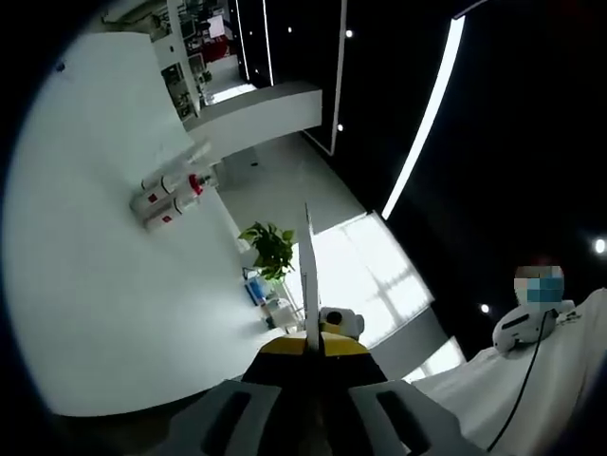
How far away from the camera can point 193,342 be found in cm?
27.3

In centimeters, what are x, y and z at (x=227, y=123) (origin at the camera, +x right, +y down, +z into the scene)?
(-114.8, -155.8, 219.9)

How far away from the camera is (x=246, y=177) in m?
3.154

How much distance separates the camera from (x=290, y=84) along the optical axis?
7.993 ft

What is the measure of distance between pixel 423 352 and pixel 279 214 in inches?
115.51

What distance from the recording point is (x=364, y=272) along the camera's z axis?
267.1 cm

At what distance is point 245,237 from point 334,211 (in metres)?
1.909

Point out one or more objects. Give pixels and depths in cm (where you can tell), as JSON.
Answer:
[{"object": "potted green plant", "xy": [270, 247], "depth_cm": 119.9}, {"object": "white table", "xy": [94, 285]}]

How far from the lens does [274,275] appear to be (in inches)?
50.64

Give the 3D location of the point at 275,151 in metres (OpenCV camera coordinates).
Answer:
(-0.690, -1.648, 3.456)

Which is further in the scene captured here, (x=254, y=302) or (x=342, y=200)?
(x=342, y=200)

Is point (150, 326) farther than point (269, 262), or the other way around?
point (269, 262)

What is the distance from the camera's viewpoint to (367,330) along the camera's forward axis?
92.03 inches

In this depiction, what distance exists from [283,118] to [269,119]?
20.4 centimetres

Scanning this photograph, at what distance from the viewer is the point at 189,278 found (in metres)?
0.381

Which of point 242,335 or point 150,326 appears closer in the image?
point 150,326

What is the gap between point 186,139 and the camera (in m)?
0.798

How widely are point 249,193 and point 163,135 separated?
264.4 centimetres
